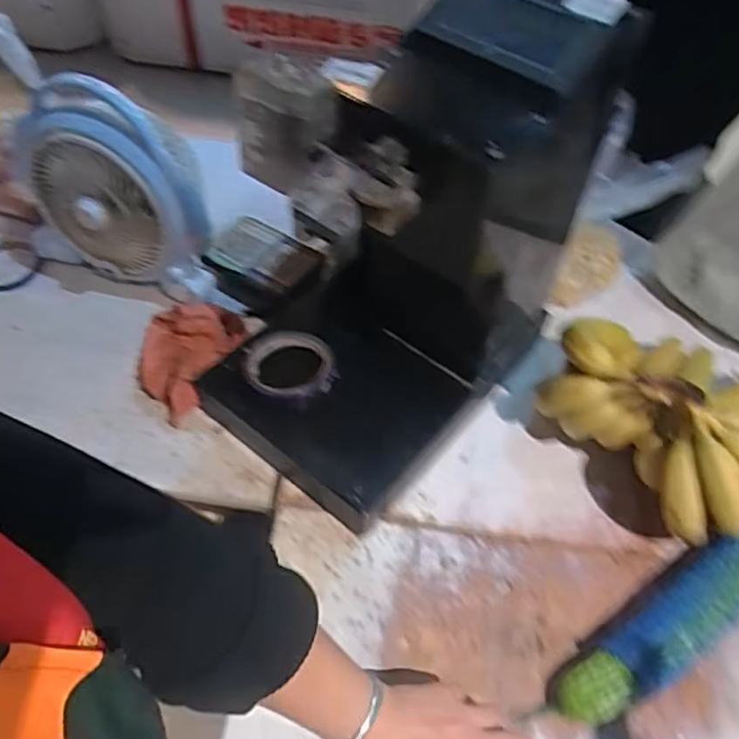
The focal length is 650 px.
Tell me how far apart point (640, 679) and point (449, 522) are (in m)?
0.227

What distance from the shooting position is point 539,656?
602mm

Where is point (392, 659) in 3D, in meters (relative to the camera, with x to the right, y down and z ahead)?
(0.022, 0.267, 0.598)

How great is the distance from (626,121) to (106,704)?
0.839 m

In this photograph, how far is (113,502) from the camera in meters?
0.343

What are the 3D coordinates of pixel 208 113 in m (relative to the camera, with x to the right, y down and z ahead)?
(-0.569, -0.905, 2.319)

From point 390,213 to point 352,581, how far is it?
37.2cm

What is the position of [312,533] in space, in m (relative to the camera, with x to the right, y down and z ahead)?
(-0.058, 0.170, 0.674)

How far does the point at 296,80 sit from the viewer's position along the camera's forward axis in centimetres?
46.9

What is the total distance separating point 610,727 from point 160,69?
257.4 centimetres

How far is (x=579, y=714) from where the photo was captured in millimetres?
547

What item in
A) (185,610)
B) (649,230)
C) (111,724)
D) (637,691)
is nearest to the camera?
(111,724)

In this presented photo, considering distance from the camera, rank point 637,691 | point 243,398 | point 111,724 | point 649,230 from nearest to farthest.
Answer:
point 111,724
point 637,691
point 243,398
point 649,230

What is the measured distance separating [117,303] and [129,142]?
216 millimetres

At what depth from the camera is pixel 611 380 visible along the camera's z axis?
619mm

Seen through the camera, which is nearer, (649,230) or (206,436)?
(206,436)

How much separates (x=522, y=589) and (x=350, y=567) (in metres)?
0.172

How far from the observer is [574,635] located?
611mm

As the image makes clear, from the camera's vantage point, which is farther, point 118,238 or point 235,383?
point 118,238

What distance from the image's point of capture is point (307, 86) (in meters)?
0.462

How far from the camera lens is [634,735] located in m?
0.562

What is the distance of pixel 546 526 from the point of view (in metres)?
0.681

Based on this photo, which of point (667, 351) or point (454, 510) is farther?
point (667, 351)
